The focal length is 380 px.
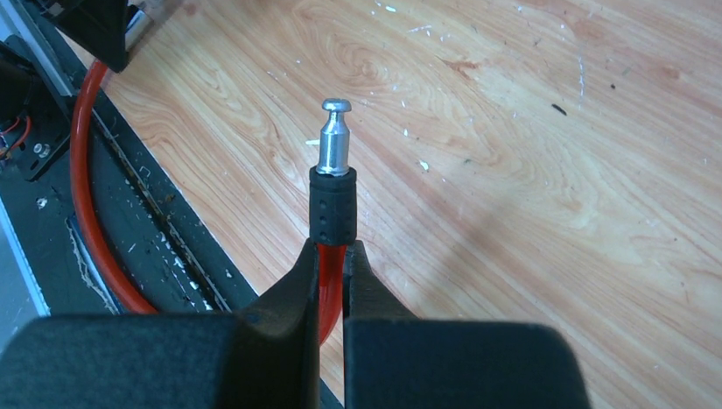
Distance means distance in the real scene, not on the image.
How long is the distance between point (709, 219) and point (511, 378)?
0.22 meters

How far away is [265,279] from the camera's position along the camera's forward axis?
0.25 m

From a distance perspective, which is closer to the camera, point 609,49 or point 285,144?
point 609,49

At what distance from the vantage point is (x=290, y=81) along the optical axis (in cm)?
28.6

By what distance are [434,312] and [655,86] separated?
174 millimetres

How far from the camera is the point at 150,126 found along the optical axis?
0.32m

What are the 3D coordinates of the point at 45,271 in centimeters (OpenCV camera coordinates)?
(-27.0, 5.8, 31.5)

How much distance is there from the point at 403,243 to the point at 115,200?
25.3 centimetres

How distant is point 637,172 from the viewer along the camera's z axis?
19.9 cm

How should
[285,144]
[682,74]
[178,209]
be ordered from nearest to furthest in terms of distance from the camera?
[682,74] → [285,144] → [178,209]

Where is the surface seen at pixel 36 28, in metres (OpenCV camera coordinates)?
(-0.380, -0.206, 0.426)

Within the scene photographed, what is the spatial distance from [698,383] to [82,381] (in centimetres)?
23.5

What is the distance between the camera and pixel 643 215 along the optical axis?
0.19 m

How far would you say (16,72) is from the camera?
35.4 cm

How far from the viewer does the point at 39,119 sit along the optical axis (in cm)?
35.9

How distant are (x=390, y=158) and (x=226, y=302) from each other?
0.495 ft

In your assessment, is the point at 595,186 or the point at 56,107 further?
the point at 56,107

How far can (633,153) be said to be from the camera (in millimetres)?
202

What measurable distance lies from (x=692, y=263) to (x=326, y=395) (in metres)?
0.19

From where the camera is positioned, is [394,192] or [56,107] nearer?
[394,192]

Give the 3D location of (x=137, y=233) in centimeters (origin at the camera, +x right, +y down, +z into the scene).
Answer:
(-18.0, 2.3, 29.8)

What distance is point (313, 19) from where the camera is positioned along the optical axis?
11.57 inches

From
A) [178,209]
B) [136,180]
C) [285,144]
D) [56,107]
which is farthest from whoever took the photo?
[56,107]
